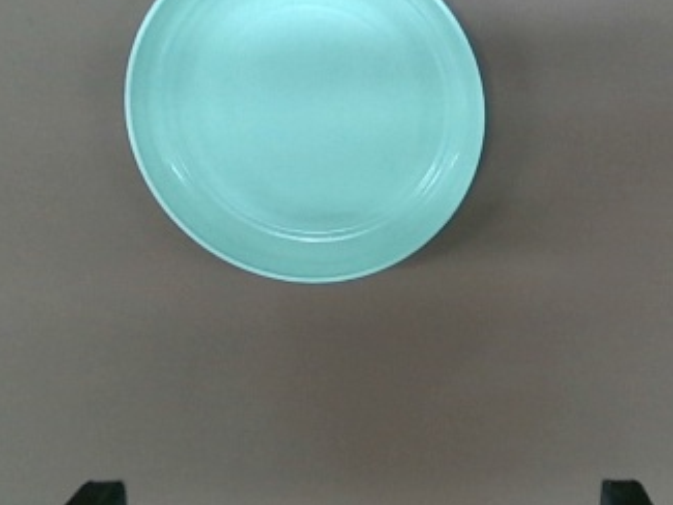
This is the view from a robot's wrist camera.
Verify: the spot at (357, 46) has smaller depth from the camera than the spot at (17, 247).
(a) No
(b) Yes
b
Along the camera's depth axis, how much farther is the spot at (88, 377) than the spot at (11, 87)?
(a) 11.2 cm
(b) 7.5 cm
b
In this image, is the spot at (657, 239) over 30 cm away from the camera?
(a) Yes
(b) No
a
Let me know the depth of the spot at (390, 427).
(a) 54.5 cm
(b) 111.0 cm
a
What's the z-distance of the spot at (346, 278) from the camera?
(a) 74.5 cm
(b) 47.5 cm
b
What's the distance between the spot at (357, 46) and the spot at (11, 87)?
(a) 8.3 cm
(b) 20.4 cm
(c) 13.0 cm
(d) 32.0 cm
b
